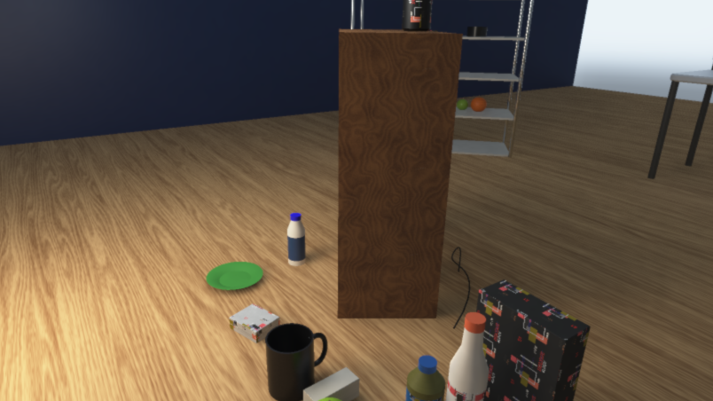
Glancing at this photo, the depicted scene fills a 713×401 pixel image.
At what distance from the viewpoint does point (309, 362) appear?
32.76 inches

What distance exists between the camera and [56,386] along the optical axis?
86.1 centimetres

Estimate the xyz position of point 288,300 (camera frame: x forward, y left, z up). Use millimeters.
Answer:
(1144, 168, -246)

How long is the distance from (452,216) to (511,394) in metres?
0.939

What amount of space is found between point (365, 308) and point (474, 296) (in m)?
0.295

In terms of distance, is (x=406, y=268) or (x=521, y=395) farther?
(x=406, y=268)

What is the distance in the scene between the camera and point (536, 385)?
2.365ft

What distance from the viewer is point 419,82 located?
891 millimetres

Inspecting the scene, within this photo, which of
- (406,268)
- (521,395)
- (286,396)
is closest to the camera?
(521,395)

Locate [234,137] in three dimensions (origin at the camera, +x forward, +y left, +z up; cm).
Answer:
(270.7, 71.6, 36.7)

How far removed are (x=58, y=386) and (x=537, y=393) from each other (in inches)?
33.47

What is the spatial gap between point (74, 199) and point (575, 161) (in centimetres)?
226.9

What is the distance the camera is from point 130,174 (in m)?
2.041

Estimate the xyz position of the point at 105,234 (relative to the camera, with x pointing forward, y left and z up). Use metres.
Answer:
(1.468, 0.802, -0.109)

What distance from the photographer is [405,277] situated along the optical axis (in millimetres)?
1044

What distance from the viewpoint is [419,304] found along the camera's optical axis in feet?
3.516

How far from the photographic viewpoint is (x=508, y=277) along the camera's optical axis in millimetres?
1270

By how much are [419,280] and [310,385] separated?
0.339 m

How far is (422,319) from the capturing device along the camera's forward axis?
108.1 cm

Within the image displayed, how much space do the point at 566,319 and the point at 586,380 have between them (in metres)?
0.292

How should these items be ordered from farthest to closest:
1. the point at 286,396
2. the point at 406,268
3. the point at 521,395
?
the point at 406,268 → the point at 286,396 → the point at 521,395
